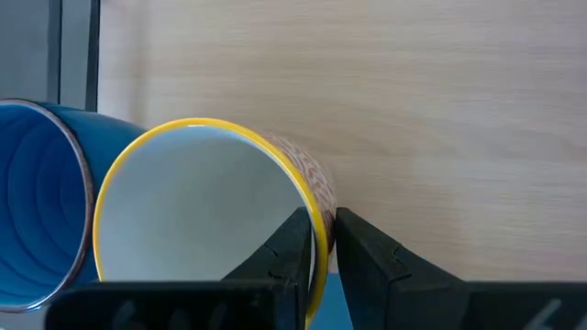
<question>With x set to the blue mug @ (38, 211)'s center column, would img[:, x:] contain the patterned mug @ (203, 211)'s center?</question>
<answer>yes</answer>
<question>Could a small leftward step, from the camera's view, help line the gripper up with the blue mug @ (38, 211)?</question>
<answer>yes</answer>
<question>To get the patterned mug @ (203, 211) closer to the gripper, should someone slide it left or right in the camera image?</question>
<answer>right</answer>
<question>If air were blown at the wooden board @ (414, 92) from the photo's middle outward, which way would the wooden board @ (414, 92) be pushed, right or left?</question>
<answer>right</answer>
